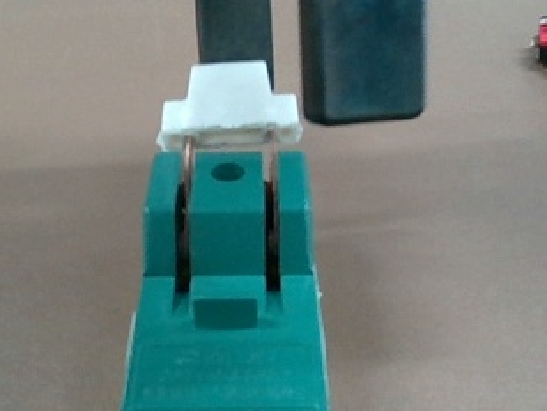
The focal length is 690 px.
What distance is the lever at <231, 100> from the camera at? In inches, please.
Its depth is about 8.0 in.
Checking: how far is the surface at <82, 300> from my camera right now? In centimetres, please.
Looks like 21.3 cm.
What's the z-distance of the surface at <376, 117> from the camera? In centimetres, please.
I'd say 14.9 cm.
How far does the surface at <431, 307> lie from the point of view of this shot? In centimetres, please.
The depth is 21.0 cm.
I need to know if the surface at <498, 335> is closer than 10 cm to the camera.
nope
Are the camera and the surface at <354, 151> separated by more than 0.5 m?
nope
